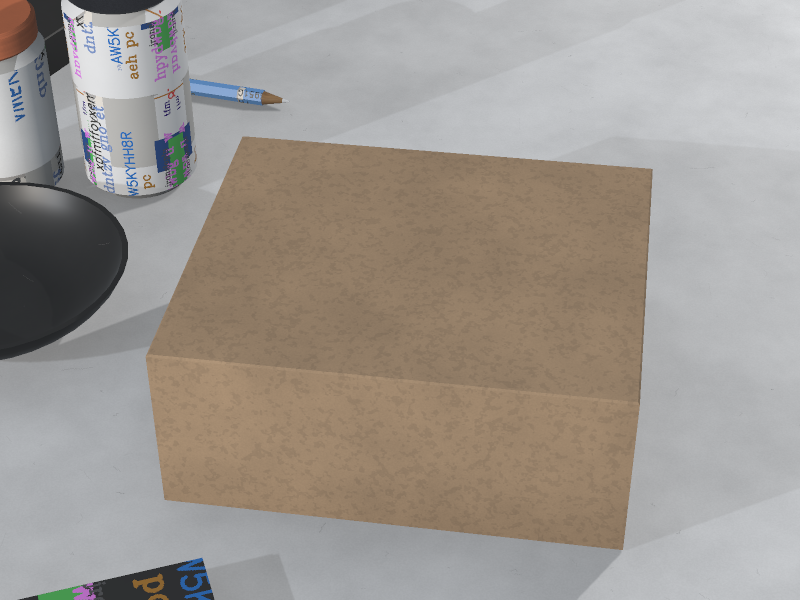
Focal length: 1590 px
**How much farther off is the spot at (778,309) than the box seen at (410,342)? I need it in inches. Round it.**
Subtracting the depth of the box seen at (410,342) from that of the spot at (778,309) gives 6 in.

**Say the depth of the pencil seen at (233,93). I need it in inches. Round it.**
The scene depth at the pencil seen at (233,93) is 38 in.

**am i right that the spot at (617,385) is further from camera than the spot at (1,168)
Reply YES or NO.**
NO

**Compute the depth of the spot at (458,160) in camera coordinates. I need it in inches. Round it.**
The spot at (458,160) is at a depth of 30 in.

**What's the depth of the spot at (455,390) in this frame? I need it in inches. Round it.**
From where the picture was taken, the spot at (455,390) is about 25 in away.

